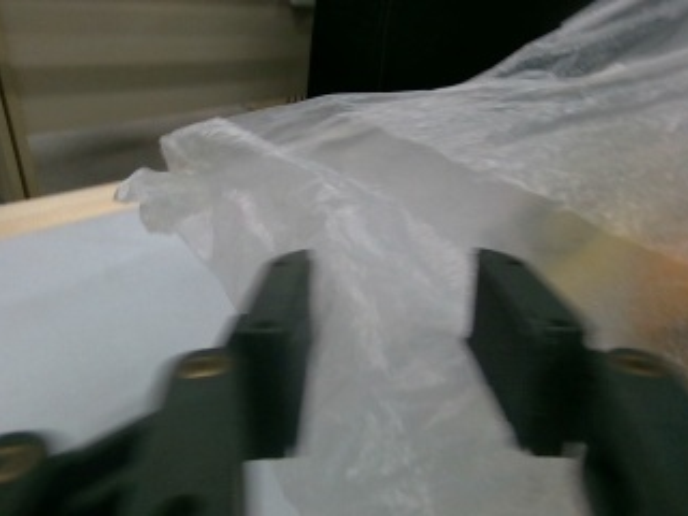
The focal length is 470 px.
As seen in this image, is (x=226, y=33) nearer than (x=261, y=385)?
No

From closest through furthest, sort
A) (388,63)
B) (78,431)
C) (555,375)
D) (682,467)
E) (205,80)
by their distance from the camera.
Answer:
1. (682,467)
2. (555,375)
3. (78,431)
4. (388,63)
5. (205,80)

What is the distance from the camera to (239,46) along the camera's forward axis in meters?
1.530

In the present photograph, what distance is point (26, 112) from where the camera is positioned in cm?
125.0

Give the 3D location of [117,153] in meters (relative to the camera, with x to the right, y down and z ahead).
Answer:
(-0.704, -0.323, 1.450)

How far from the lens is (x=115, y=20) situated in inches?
49.92

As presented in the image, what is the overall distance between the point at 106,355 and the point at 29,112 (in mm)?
1327

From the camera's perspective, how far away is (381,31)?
1155mm

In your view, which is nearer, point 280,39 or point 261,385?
point 261,385

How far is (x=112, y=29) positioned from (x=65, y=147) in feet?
1.191

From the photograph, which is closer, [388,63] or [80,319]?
[80,319]

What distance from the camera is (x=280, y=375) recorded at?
0.074m

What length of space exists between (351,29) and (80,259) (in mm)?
1127

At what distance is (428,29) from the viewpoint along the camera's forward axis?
1.065m

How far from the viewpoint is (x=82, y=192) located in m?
0.357

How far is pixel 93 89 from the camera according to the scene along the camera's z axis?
4.338 ft

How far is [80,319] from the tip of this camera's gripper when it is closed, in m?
0.205

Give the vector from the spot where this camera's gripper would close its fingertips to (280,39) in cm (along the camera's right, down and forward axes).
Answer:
(-23.1, -76.6, 150.6)

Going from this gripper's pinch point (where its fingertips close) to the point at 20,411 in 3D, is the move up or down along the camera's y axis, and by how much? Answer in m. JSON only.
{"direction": "down", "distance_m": 0.060}

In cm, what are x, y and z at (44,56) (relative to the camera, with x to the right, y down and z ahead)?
(-77.9, -52.2, 121.0)

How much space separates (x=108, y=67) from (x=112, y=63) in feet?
0.057

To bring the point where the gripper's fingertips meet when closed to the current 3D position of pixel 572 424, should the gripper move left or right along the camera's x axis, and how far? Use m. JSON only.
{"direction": "right", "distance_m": 0.026}

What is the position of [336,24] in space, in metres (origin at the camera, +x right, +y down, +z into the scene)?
(-0.020, -0.628, 1.253)

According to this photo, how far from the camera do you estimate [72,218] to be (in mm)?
321

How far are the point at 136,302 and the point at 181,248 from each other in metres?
0.055

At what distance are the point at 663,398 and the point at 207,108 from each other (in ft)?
5.481

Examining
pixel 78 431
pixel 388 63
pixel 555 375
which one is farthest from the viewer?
pixel 388 63
